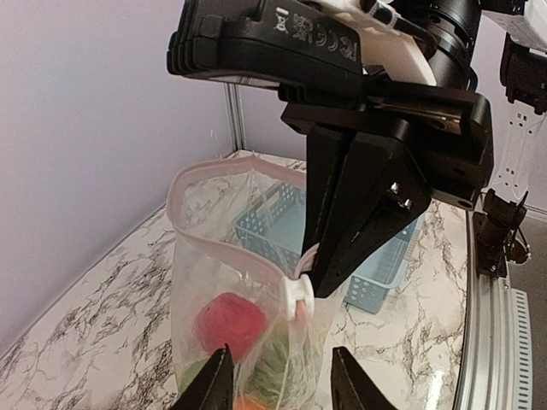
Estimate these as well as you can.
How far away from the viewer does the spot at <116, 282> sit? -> Its depth is about 19.8 inches.
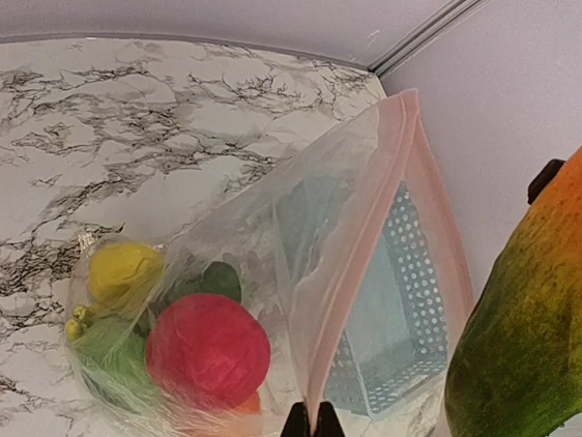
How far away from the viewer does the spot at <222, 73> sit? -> Its depth is about 19.3 inches.
